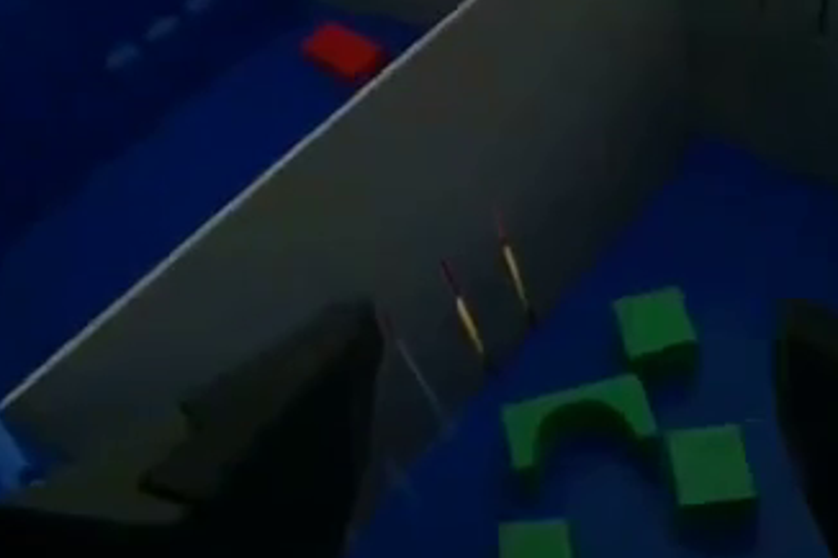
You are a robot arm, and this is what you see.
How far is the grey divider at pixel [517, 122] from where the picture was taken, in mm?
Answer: 325
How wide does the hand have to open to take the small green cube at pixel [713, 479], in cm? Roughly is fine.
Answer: 3
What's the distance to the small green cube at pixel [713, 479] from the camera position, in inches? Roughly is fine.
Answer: 13
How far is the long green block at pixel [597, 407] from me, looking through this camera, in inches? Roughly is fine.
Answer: 14
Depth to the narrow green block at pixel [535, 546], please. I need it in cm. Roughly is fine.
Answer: 33
